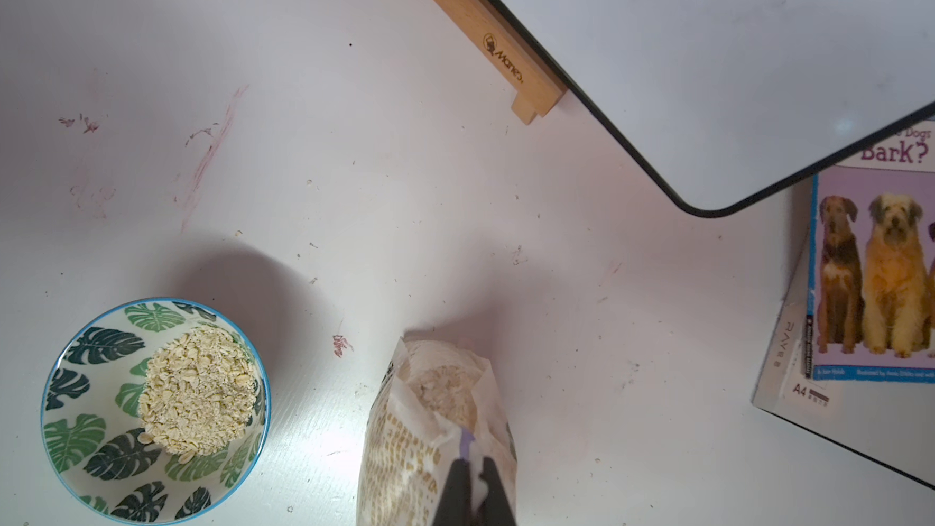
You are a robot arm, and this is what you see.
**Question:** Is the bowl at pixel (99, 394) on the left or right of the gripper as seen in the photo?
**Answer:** left

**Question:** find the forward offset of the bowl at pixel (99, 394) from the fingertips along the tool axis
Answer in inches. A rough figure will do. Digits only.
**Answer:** 4

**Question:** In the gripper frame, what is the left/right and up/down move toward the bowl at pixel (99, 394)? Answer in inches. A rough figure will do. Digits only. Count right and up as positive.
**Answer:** [-9, -3]

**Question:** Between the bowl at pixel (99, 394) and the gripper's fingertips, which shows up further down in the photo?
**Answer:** the gripper's fingertips

